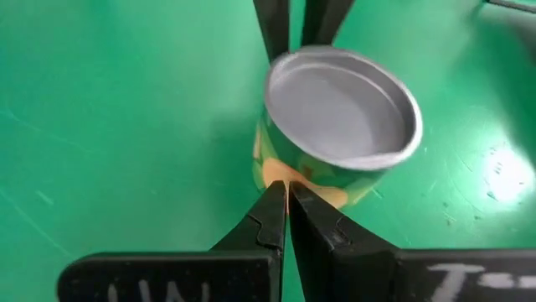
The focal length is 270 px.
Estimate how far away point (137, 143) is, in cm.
14.7
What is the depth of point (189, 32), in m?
0.207
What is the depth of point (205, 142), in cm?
15.3
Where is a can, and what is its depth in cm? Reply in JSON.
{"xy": [339, 126], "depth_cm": 10.8}
